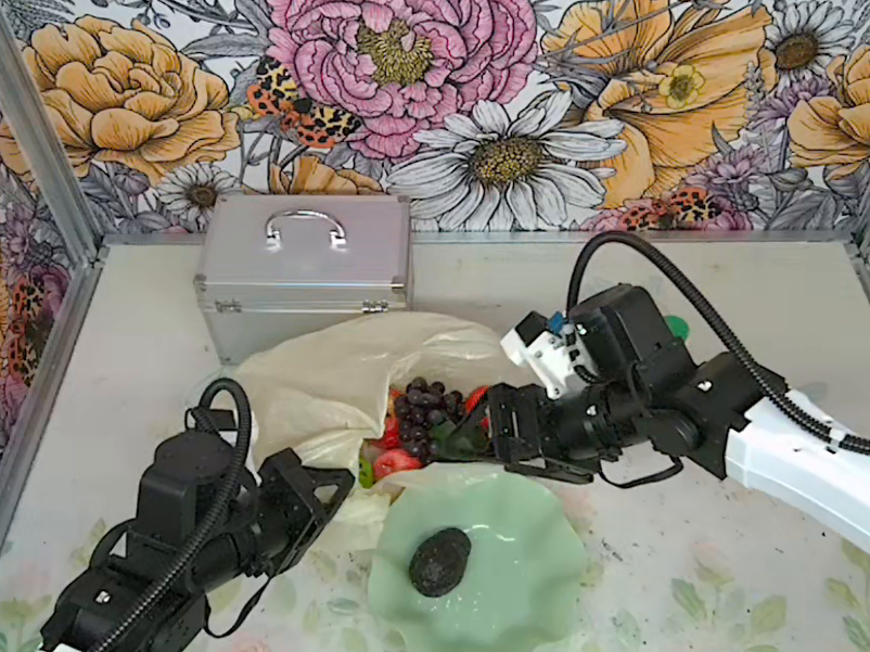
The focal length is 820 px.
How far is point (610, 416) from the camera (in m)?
0.671
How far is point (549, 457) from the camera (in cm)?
68.6
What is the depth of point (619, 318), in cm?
62.6
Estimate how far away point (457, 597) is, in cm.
88.6
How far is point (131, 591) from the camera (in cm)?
55.9
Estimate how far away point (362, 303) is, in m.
0.997
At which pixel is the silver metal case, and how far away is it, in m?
(271, 267), 1.009 m
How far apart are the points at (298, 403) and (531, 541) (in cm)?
31.3
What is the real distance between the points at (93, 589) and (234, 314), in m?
0.490
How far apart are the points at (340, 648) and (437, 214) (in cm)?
65.5
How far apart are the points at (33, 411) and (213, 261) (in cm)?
34.9
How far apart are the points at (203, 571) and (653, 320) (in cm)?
39.0
